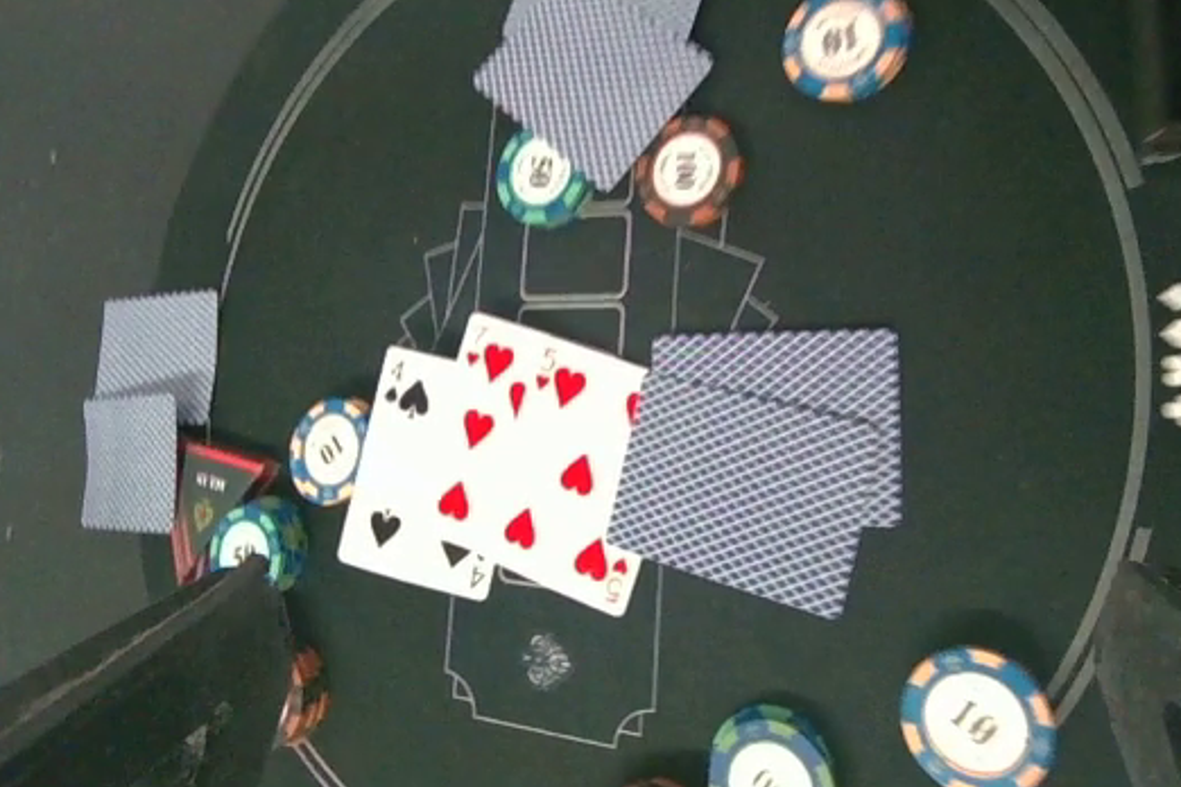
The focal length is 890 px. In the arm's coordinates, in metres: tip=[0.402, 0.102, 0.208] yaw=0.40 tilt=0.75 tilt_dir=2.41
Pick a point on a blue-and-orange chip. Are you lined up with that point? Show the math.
Blue-and-orange chip: at (976, 720)
Where the gripper would land if it went straight down: (925, 534)
Offset right in the image ≈ 0.012 m
Offset up in the image ≈ -0.049 m
Image right, in the arm's axes = (cos(yaw), sin(yaw)) = (cos(0.40), sin(0.40)) = (0.921, 0.389)
Image up, in the arm's axes = (-sin(yaw), cos(yaw)) = (-0.389, 0.921)
Move = offset right × image right + offset up × image up = 0.012 × (0.921, 0.389) + (-0.049) × (-0.389, 0.921) = (0.030, -0.040) m
Goal = tip + move = (0.402, 0.102) + (0.030, -0.040) = (0.432, 0.062) m
Distance to move = √(0.030² + (-0.040)²) = 0.050 m
Lined up (within 0.02 m)? 0.050 ≥ 0.02, so no
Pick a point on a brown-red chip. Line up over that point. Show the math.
Brown-red chip: at (688, 170)
Where the gripper would land if it went straight down: (925, 534)
Offset right in the image ≈ -0.074 m
Offset up in the image ≈ 0.126 m
Image right, in the arm's axes = (cos(yaw), sin(yaw)) = (cos(0.40), sin(0.40)) = (0.921, 0.389)
Image up, in the arm's axes = (-sin(yaw), cos(yaw)) = (-0.389, 0.921)
Move = offset right × image right + offset up × image up = -0.074 × (0.921, 0.389) + 0.126 × (-0.389, 0.921) = (-0.117, 0.087) m
Goal = tip + move = (0.402, 0.102) + (-0.117, 0.087) = (0.285, 0.189) m
Distance to move = √((-0.117)² + 0.087²) = 0.146 m
Lined up already (within 0.02 m)? 0.146 ≥ 0.02, so no
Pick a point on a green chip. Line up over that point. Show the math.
Green chip: at (768, 779)
Where the gripper would land if it went straight down: (925, 534)
Offset right in the image ≈ -0.050 m
Offset up in the image ≈ -0.073 m
Image right, in the arm's axes = (cos(yaw), sin(yaw)) = (cos(0.40), sin(0.40)) = (0.921, 0.389)
Image up, in the arm's axes = (-sin(yaw), cos(yaw)) = (-0.389, 0.921)
Move = offset right × image right + offset up × image up = -0.050 × (0.921, 0.389) + (-0.073) × (-0.389, 0.921) = (-0.018, -0.087) m
Goal = tip + move = (0.402, 0.102) + (-0.018, -0.087) = (0.384, 0.015) m
Distance to move = √((-0.018)² + (-0.087)²) = 0.089 m
Lined up already (within 0.02 m)? 0.089 ≥ 0.02, so no
